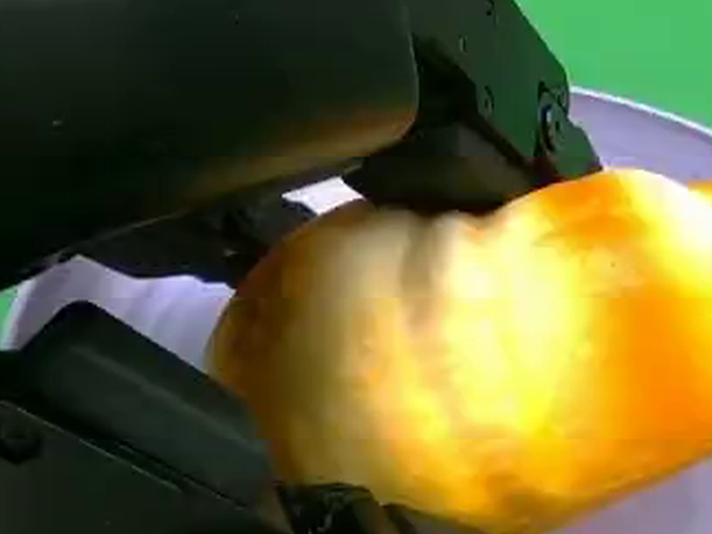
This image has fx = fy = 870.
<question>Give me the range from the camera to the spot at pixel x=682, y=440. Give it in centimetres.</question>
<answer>12.0 cm</answer>
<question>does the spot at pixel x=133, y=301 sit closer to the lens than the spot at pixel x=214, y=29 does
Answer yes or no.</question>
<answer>No</answer>
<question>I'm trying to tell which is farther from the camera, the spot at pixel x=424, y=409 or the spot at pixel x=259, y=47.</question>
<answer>The spot at pixel x=424, y=409</answer>
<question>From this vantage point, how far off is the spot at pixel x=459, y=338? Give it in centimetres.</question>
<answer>12.0 cm</answer>
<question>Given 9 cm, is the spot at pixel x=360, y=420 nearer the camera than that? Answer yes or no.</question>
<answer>No</answer>
